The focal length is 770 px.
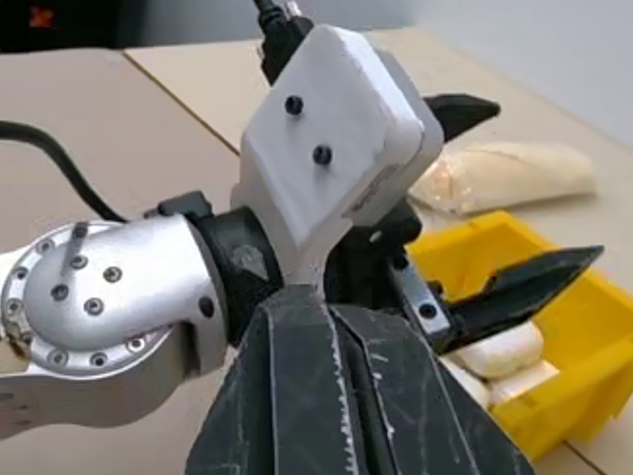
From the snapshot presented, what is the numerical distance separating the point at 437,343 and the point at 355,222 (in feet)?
0.17

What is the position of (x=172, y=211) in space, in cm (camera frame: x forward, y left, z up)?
(24.7, 4.6, 0.8)

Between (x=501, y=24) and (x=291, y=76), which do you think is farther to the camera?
(x=501, y=24)

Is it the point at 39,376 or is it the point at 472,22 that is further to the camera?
the point at 472,22

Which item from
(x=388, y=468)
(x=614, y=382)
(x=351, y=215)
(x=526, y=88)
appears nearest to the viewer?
(x=388, y=468)

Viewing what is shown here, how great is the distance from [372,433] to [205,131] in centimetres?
57.4

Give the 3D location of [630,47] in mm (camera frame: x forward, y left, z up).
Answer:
(725, -284, 172)

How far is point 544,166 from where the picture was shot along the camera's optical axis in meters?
0.61

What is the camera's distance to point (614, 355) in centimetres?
35.4

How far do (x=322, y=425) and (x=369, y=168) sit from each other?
13.4 centimetres

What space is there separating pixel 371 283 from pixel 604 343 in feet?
0.69

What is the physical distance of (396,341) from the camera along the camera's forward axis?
7.8cm

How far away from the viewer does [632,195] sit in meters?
0.66

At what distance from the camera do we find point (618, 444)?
40.6 centimetres

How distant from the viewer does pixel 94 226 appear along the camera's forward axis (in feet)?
0.78

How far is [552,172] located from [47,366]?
1.601 ft

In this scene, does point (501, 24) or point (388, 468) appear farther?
point (501, 24)

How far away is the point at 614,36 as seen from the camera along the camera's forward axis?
2.412 feet

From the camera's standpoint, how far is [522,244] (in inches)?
17.01

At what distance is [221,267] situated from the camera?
23.2 centimetres

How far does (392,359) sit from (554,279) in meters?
0.21

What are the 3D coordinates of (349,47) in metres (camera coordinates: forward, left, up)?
(0.200, -0.008, 0.048)

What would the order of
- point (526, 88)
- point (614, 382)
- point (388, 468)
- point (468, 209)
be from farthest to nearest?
point (526, 88)
point (468, 209)
point (614, 382)
point (388, 468)
